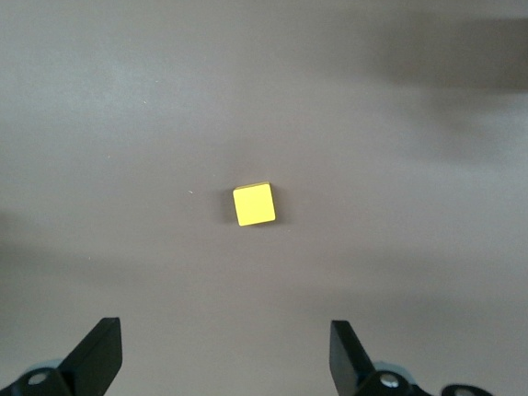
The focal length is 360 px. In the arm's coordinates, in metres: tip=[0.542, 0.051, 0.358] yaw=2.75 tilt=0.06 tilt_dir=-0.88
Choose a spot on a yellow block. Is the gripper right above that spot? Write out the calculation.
Yellow block: at (255, 205)
Spot straight below the gripper: (254, 223)
Gap right in the picture ≈ 0.002 m
Gap up in the picture ≈ 0.024 m
Picture right, in the arm's axes = (cos(yaw), sin(yaw)) = (cos(2.75), sin(2.75)) = (-0.924, 0.382)
Picture up, in the arm's axes = (-sin(yaw), cos(yaw)) = (-0.382, -0.924)
Move = gap right · picture right + gap up · picture up = 0.002 · (-0.924, 0.382) + 0.024 · (-0.382, -0.924) = (-0.011, -0.021) m
New position = tip + move = (0.542, 0.051) + (-0.011, -0.021) = (0.531, 0.030) m
Length of the move = √((-0.011)² + (-0.021)²) = 0.024 m
Lined up (within 0.02 m)? 0.024 ≥ 0.02, so no
